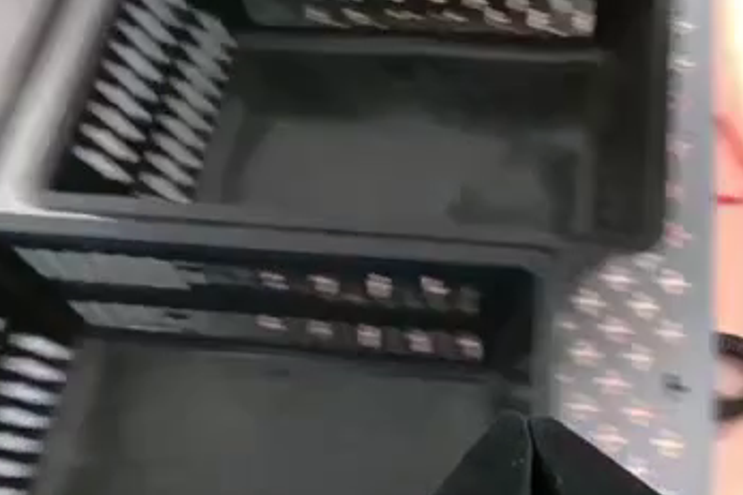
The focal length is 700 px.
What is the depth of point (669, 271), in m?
0.204
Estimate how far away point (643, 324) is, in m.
0.199
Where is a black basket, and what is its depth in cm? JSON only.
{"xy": [397, 93], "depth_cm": 23.1}
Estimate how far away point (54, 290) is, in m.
0.188
